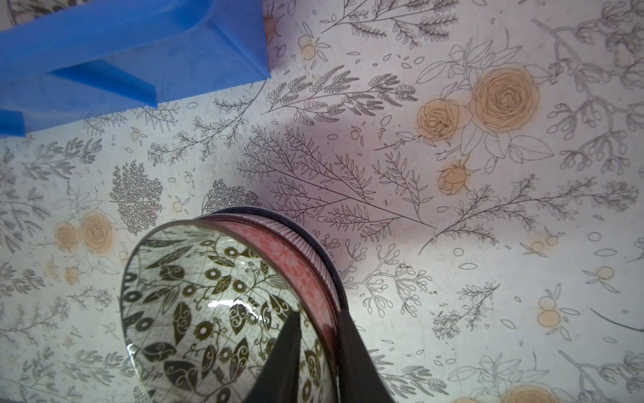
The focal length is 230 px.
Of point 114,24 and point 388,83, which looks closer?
point 114,24

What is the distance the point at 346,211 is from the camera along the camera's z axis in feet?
0.57

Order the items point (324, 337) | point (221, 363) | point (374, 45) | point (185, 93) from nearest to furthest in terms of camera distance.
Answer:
1. point (324, 337)
2. point (221, 363)
3. point (374, 45)
4. point (185, 93)

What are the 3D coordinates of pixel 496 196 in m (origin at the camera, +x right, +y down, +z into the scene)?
(0.121, 0.000, 0.153)

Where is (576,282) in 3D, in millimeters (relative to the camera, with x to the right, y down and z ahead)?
(169, 53, 148)

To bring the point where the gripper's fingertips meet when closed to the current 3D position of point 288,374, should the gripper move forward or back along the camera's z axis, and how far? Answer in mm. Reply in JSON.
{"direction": "back", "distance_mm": 30}

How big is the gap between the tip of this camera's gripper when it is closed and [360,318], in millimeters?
98

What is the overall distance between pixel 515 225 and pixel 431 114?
0.09 metres

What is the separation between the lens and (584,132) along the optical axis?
14.1 centimetres

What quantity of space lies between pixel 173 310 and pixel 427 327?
170 millimetres

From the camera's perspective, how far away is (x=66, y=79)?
0.400 feet

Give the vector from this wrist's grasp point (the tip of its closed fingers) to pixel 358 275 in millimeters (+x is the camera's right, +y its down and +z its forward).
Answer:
(32, 7, 81)

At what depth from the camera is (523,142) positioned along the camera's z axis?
0.15 meters

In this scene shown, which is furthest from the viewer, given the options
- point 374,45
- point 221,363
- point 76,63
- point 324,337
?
point 374,45

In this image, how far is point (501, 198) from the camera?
0.499ft

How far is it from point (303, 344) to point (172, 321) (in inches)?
2.97

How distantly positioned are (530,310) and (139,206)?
0.32 meters

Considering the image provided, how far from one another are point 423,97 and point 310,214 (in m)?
0.11

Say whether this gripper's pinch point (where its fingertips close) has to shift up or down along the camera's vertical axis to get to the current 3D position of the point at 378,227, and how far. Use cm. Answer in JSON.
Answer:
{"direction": "up", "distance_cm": 2.8}

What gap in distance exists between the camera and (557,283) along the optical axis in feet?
0.49

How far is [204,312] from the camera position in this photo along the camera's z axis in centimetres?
13.7

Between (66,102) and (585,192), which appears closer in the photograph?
(585,192)

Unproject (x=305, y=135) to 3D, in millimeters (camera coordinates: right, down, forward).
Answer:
(-10, -44, 175)

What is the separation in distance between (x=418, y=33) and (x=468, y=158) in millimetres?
87

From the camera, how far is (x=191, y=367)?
0.13m

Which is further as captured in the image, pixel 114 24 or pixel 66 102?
pixel 66 102

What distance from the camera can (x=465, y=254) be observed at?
0.522 ft
